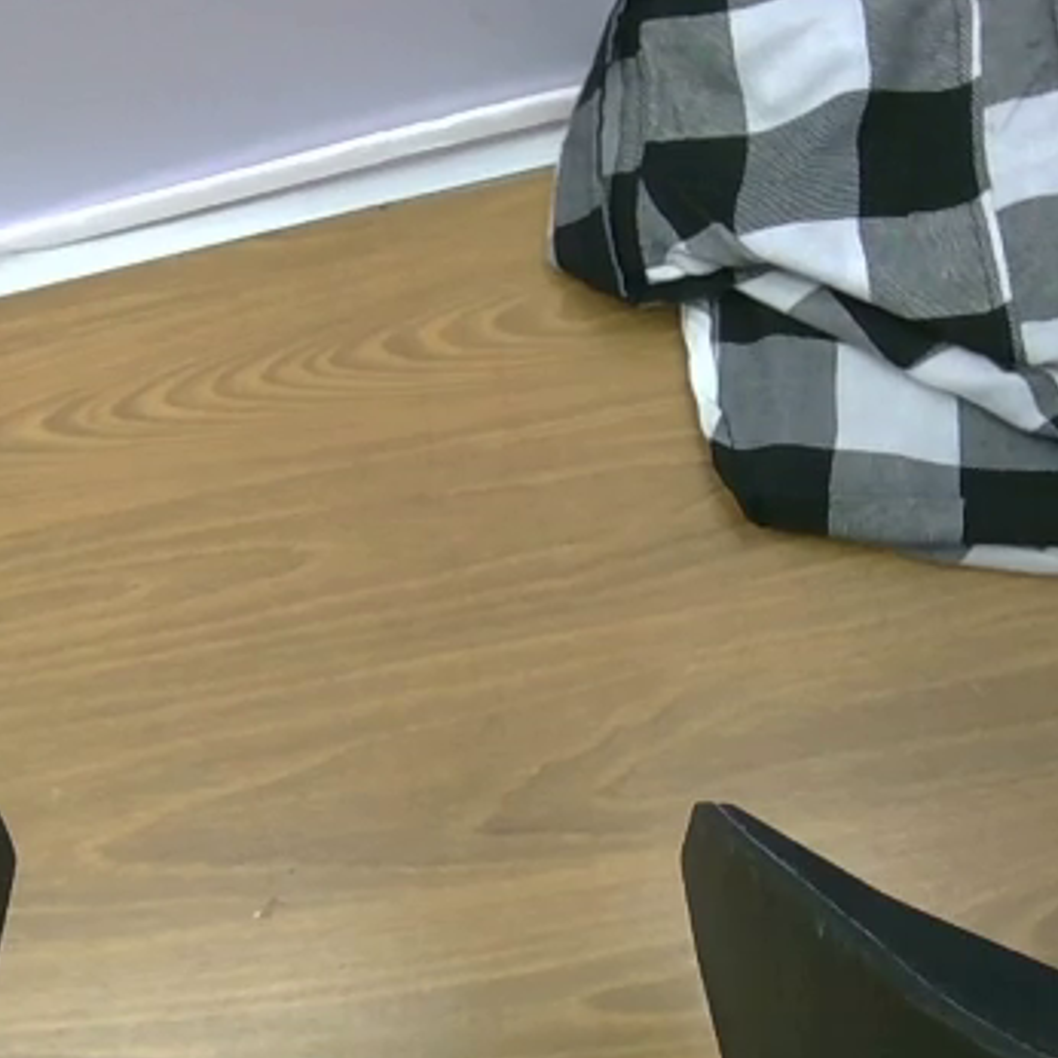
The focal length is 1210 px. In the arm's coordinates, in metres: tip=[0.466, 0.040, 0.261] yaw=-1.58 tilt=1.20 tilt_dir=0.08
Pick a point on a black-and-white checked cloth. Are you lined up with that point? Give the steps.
Black-and-white checked cloth: at (992, 212)
Spot straight below the gripper: (542, 973)
Gap right in the image ≈ 0.156 m
Gap up in the image ≈ 0.223 m
Image right, in the arm's axes = (cos(yaw), sin(yaw)) = (cos(-1.58), sin(-1.58)) = (-0.009, -1.000)
Image up, in the arm's axes = (-sin(yaw), cos(yaw)) = (1.000, -0.009)
Move = gap right · image right + gap up · image up = 0.156 · (-0.009, -1.000) + 0.223 · (1.000, -0.009) = (0.222, -0.158) m
Goal = tip + move = (0.466, 0.040) + (0.222, -0.158) = (0.688, -0.118) m
Length of the move = √(0.222² + (-0.158)²) = 0.272 m
Lined up (within 0.02 m)? 0.272 ≥ 0.02, so no
